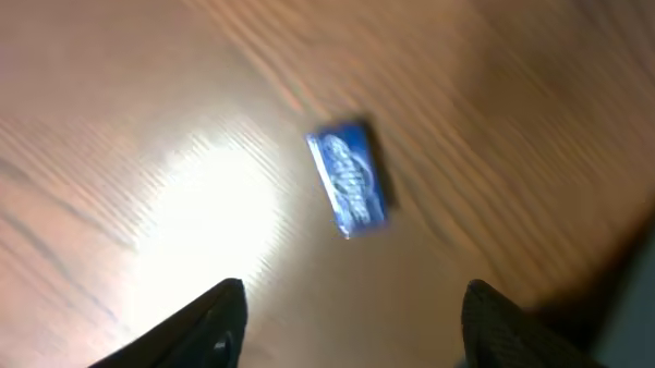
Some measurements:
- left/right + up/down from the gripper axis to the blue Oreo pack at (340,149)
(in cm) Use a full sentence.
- The sideways and vertical offset from the gripper's axis to the blue Oreo pack at (340,149) is 0.7 cm left and 2.5 cm down.
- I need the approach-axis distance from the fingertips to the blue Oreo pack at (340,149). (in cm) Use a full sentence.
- The forward offset of the blue Oreo pack from the gripper's fingertips along the gripper's axis is 16.4 cm.
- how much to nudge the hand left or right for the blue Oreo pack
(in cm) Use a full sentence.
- Relative to the jaws, the side-to-side position of the blue Oreo pack is 0.7 cm left.
